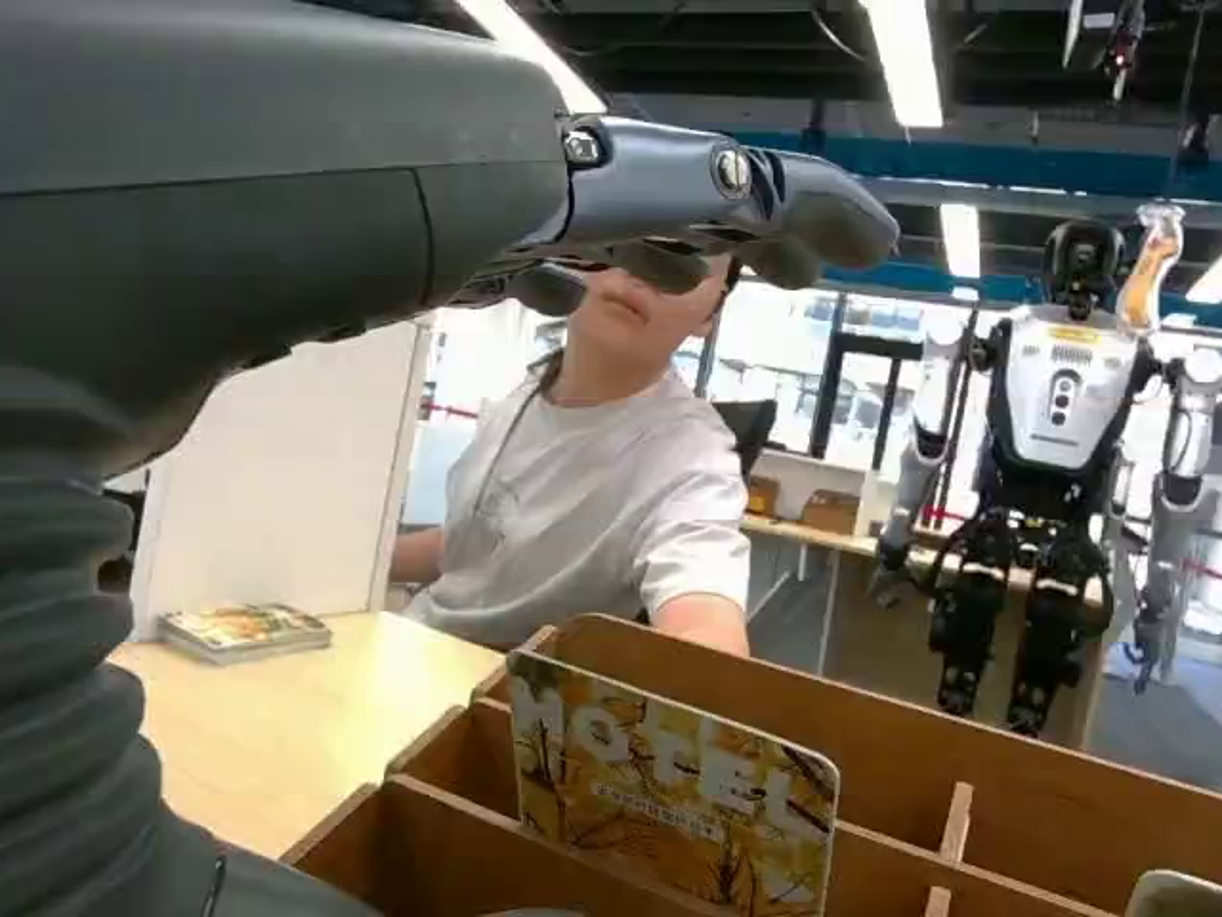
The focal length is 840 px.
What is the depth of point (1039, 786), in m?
0.143
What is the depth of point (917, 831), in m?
0.149
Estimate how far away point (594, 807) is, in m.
0.120
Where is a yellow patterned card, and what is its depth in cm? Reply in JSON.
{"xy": [665, 788], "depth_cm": 11.3}
